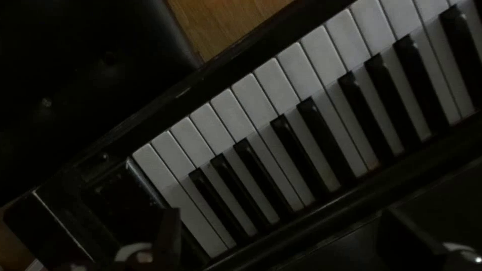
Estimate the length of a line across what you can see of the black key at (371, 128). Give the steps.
True size ≈ 9.7 cm
Edges: (344, 75), (389, 162)
Apparent size = sqrt((389 - 344)^2 + (162 - 75)^2) = 98 px
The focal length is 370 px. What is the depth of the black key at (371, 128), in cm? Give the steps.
Depth = focal length * true size / apparent size = 370 * 9.7 / 98 = 36.6 cm
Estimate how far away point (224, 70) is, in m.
0.35
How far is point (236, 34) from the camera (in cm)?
102.3
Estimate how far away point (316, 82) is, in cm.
33.4
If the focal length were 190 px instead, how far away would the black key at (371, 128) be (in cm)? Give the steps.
Depth = focal length * true size / apparent size = 190 * 9.7 / 98 = 18.8 cm
